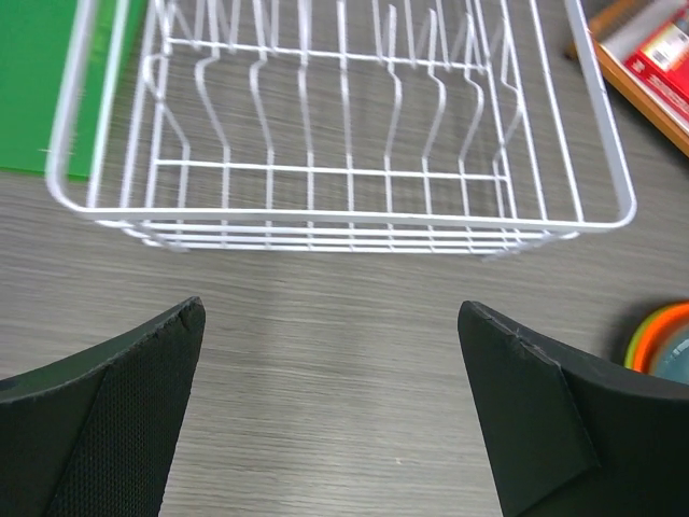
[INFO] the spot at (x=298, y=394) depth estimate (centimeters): 28
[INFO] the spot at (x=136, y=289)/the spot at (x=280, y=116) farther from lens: spot at (x=280, y=116)
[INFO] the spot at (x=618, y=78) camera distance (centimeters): 39
